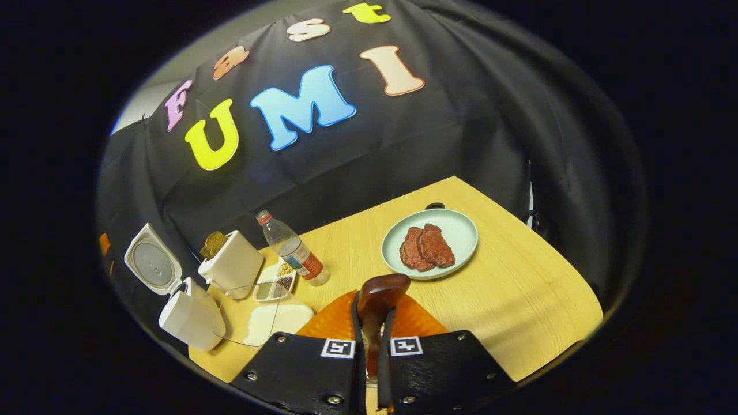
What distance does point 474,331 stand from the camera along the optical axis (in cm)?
17.6

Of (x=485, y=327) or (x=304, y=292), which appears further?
(x=304, y=292)

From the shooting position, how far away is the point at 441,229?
0.383 m

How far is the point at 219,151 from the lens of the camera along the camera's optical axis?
21.91 inches

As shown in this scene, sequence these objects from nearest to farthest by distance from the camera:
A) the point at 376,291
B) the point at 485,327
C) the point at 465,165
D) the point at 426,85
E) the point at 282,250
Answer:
1. the point at 376,291
2. the point at 485,327
3. the point at 282,250
4. the point at 426,85
5. the point at 465,165

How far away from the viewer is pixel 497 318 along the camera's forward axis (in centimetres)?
17.4

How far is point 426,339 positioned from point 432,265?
0.858 feet

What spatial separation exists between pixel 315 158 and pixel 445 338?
2.227 ft

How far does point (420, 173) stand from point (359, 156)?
231 mm

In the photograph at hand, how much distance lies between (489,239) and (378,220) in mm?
321

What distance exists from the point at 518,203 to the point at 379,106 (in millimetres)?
748

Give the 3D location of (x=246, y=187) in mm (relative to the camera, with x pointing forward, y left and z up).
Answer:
(649, 520, 108)

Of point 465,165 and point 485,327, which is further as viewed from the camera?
point 465,165

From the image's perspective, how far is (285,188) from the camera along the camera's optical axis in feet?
2.206

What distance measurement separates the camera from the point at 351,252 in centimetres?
46.5

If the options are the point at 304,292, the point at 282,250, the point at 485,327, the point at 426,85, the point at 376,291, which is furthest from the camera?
the point at 426,85

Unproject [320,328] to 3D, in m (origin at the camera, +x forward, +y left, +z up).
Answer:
(0.081, 0.028, -0.075)

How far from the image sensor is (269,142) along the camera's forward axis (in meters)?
0.591

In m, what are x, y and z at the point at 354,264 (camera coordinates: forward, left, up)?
(0.419, 0.037, -0.143)

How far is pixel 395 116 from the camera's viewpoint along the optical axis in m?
0.571

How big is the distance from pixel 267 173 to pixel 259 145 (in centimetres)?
13.6

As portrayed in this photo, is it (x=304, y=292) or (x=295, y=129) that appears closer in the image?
(x=304, y=292)

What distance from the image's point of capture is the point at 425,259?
319 mm
